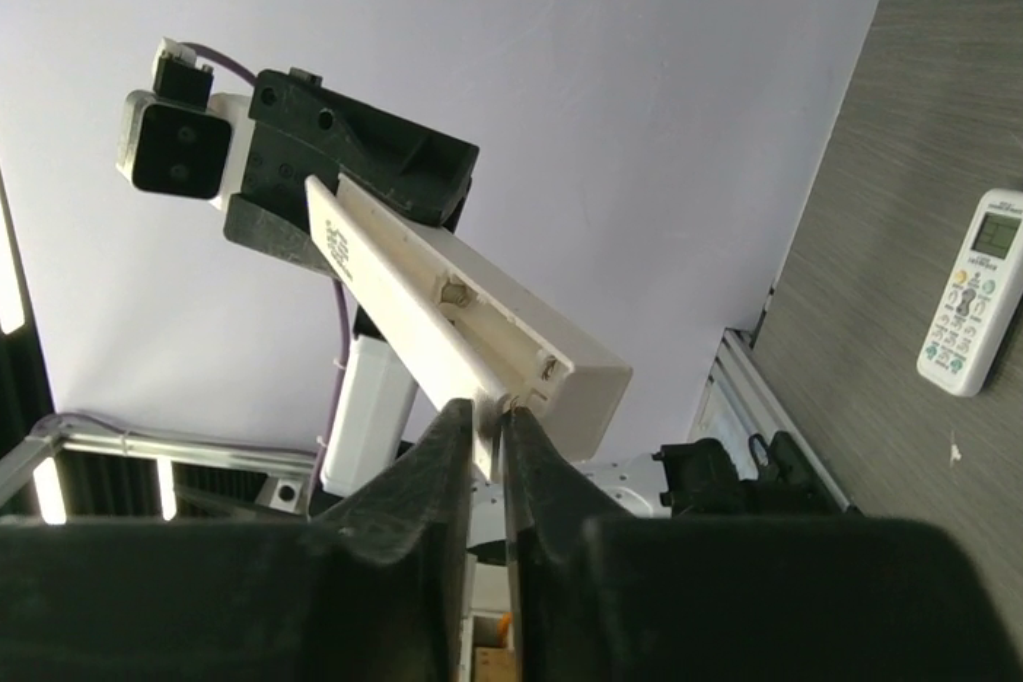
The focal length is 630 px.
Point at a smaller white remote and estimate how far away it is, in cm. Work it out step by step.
Location: (1013, 216)
Edge pixels: (951, 273), (1018, 302)
Size in the image = √((1018 − 951)² + (302 − 273)²) = 73 px
Real size ≈ 4.4 cm
Distance from the camera = focal length × real size ÷ size in the image = 630 × 4.4 ÷ 73 = 38.0 cm
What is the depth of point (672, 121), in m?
0.714
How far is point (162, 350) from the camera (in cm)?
87.8
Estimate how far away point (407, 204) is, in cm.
21.6
